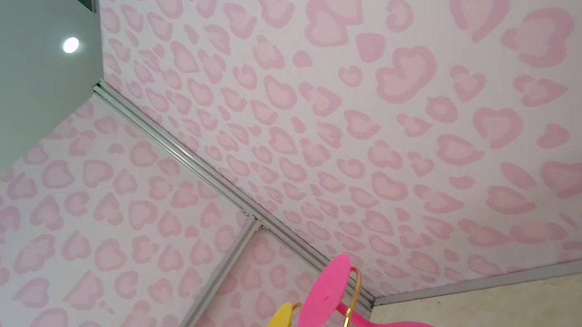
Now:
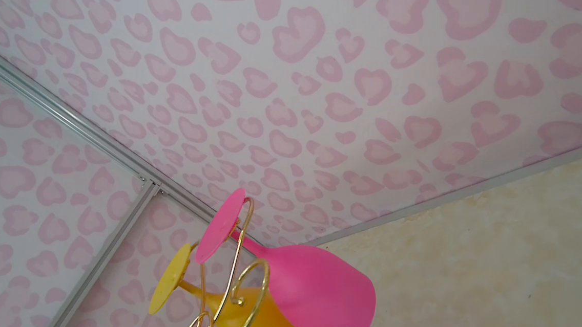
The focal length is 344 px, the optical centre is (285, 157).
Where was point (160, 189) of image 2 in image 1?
[261, 224]
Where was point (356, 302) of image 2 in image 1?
out of view
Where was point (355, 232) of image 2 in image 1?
[475, 288]
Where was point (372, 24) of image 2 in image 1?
[496, 59]
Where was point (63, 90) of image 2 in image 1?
[181, 133]
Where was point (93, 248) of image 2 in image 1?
[202, 280]
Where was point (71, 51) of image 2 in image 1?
[188, 99]
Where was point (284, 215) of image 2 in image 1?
[387, 260]
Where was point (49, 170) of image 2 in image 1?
[168, 204]
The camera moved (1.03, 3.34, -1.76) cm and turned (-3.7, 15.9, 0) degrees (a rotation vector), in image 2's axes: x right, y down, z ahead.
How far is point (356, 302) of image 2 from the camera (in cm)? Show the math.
Same point in image 1: out of view, so can't triangulate
Estimated depth ≈ 33.1 cm
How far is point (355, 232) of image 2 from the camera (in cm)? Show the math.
Same point in image 1: (475, 288)
Lens distortion: small, but non-square pixels can throw off triangulation
Estimated depth ≈ 77.1 cm
